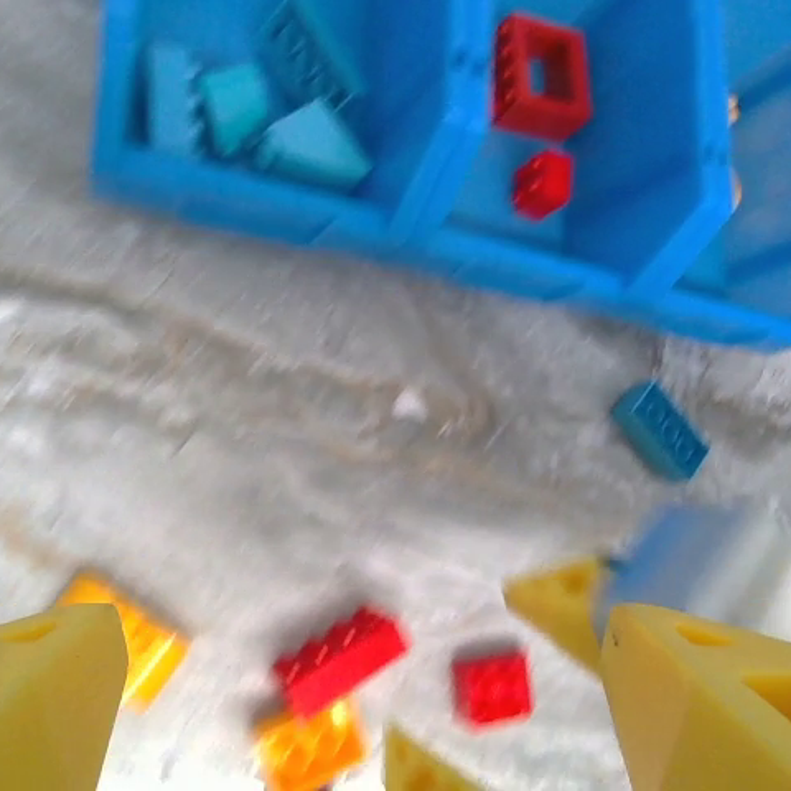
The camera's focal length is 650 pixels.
(1) How big is the dark blue brick along its longest side in millimetres? Digits only.
Solution: 71
(2) Please check if the dark blue brick's width goes beyond 21 millimetres.
Solution: Yes
(3) Please tell me the depth of the dark blue brick as seen from the camera. In millimetres, please. Digits only.
Solution: 417
